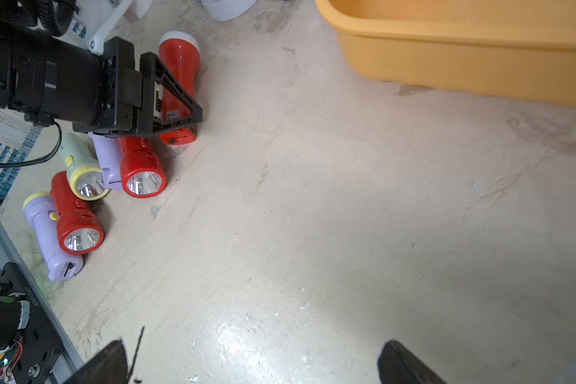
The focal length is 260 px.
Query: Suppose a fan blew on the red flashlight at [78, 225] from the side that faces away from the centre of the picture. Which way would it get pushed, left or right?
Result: right
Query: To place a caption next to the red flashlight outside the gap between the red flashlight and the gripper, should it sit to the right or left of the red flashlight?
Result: left
